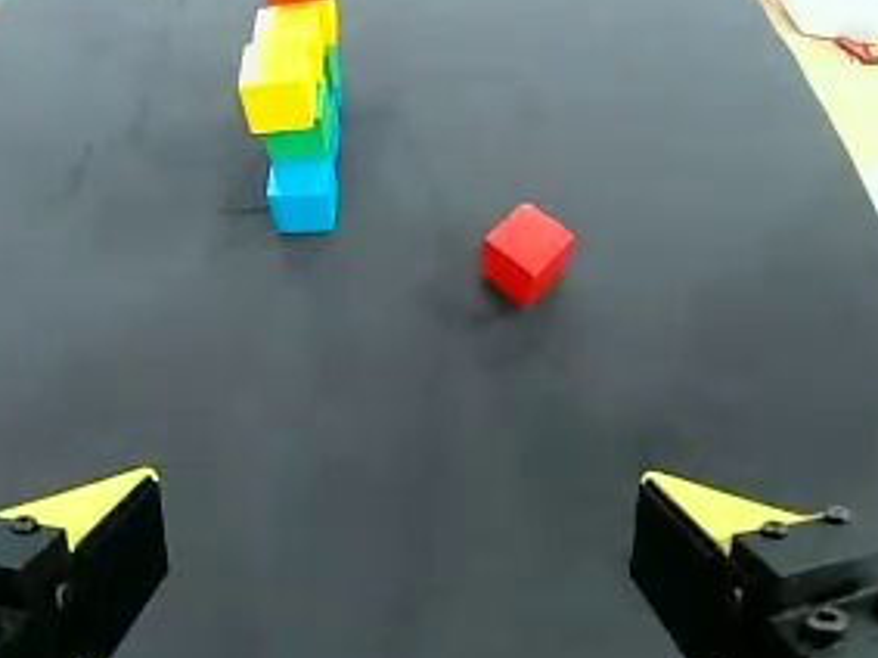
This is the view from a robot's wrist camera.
(1) how wide would u say the red cube located at (528,252) is
Solution: Approx. 42 millimetres
(2) Need depth of the red cube located at (528,252) from the camera.
Solution: Approx. 291 millimetres
(3) How much jaw opening does the yellow cube located at (280,82) require?
Solution: Approx. 35 millimetres
